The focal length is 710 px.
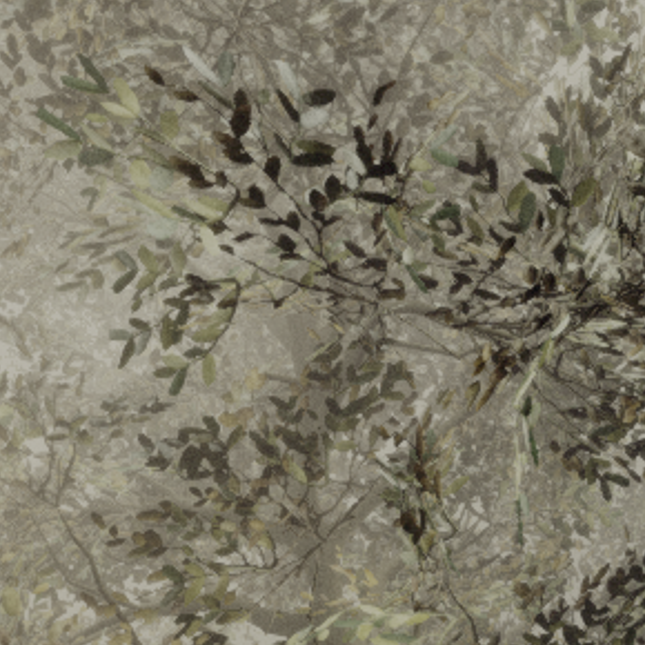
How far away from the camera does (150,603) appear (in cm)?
821

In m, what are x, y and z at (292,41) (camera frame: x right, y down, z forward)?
(-0.21, -2.50, 6.32)

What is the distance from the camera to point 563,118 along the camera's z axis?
180 inches

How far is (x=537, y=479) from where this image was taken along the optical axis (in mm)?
8914

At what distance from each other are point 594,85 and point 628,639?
3871 millimetres

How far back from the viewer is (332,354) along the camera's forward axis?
5098 mm

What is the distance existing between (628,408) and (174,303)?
2.40m

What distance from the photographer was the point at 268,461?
5177mm

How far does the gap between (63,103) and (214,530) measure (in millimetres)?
2934

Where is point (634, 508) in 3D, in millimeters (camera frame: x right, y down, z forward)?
(6797, 4009, 14591)

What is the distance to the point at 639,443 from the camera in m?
4.58

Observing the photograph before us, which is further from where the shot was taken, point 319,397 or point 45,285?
point 45,285

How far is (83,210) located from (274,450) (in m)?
2.63

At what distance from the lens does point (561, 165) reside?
3.04 metres

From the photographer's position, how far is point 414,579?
12.2 ft

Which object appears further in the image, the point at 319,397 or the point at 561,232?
the point at 319,397

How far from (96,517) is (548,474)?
234 inches

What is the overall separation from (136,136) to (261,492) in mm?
2516

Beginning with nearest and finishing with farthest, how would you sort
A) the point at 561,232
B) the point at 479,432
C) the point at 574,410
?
1. the point at 561,232
2. the point at 574,410
3. the point at 479,432

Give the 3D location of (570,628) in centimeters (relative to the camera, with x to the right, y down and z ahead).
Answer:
(179, 217, 493)

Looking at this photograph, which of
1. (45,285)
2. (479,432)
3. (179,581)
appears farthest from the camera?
(45,285)

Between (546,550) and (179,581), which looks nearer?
(179,581)

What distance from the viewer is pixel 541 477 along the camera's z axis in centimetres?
854
